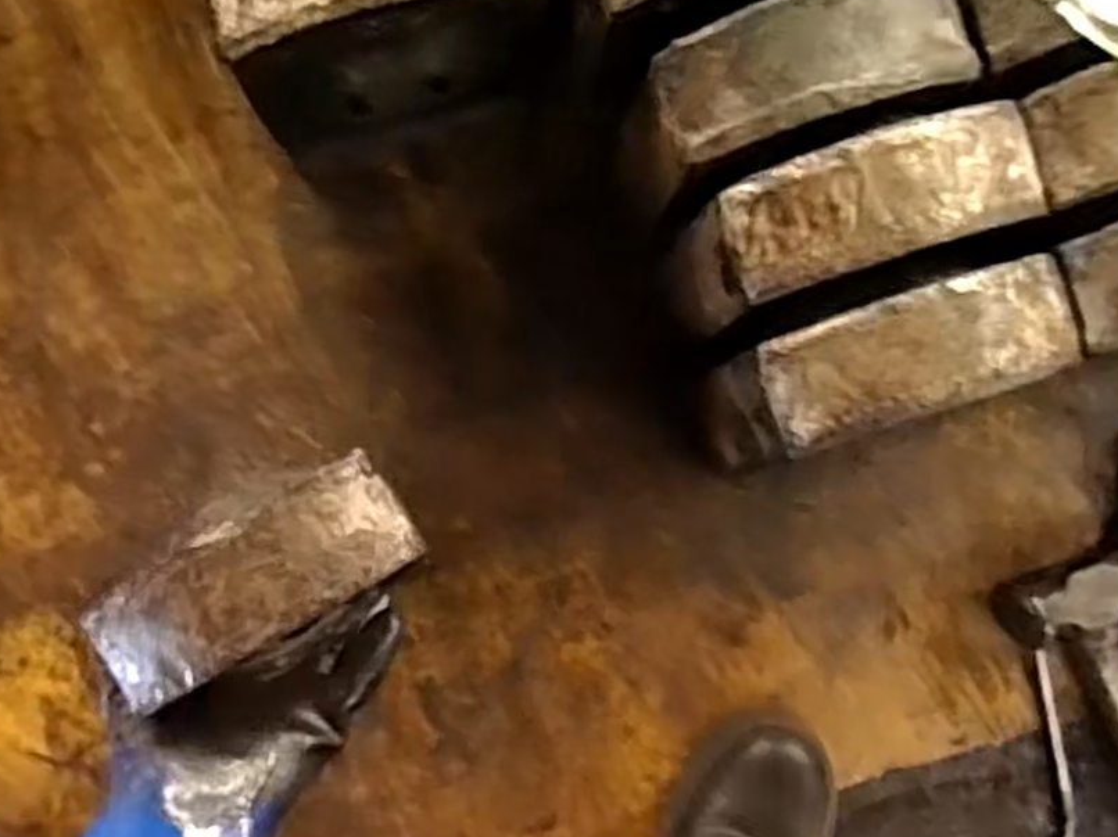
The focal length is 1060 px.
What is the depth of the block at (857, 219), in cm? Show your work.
Edges: (669, 282), (1032, 147)
True span ~ 19.4 cm
Apparent span = sqrt((1032 - 669)**2 + (282 - 147)**2) = 387 px
Distance from the camera = focal length * true span / apparent span = 1060 * 19.4 / 387 = 53.1 cm
